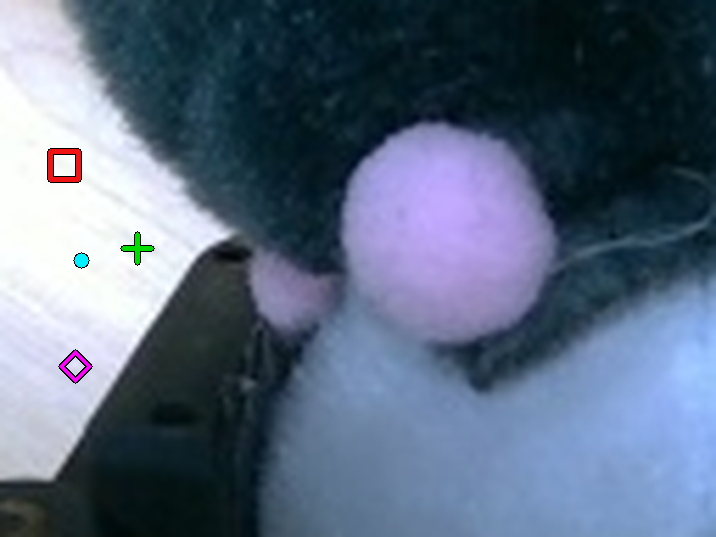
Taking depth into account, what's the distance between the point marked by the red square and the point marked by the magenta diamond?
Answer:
3.8 cm.
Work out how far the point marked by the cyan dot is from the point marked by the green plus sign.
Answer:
1.1 cm.
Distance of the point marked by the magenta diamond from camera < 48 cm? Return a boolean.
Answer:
True
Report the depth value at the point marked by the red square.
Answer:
23.1 cm.
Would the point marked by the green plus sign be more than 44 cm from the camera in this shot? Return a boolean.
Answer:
False
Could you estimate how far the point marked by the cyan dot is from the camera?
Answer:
23.3 cm.
